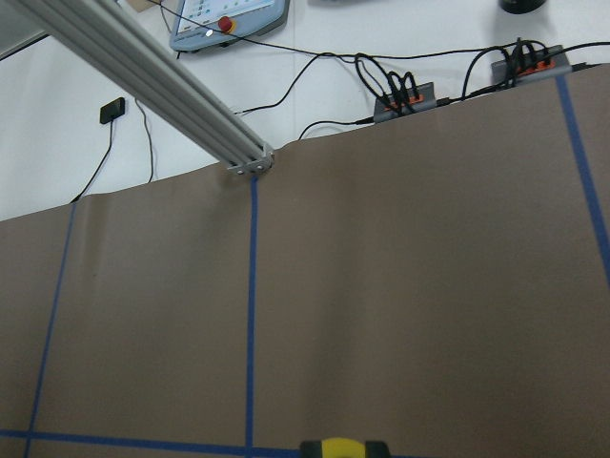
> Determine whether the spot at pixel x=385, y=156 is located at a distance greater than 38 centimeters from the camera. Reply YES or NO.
YES.
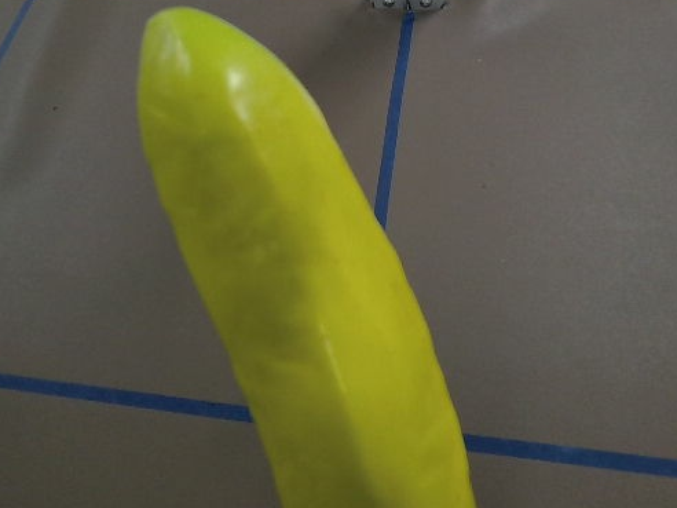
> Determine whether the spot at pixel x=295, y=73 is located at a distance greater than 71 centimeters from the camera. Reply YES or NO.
NO.
